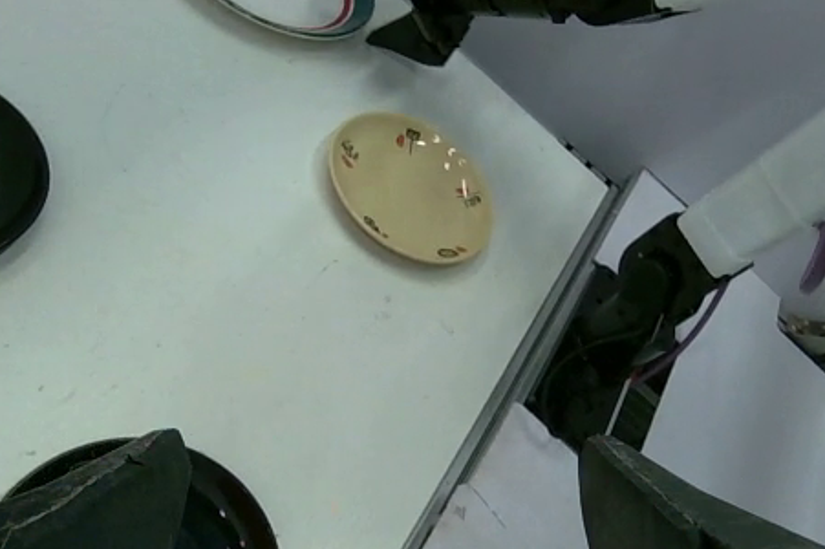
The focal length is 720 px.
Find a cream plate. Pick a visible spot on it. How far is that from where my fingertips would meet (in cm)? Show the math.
Where the fingertips would meet: at (379, 450), depth: about 14.9 cm
Cream plate: at (408, 187), depth: about 60.2 cm
Ahead = object depth - fingertip depth = 60.2 - 14.9 = 45.3 cm
Right of the fingertips: about 0.8 cm
Down from the fingertips: about -16.9 cm
Distance = sqrt(ahead^2 + right^2 + down^2) = sqrt(45.3^2 + 0.8^2 + (-16.9)^2) = 48.4 cm
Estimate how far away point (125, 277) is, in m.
0.45
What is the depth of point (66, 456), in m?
0.37
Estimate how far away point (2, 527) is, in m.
0.09
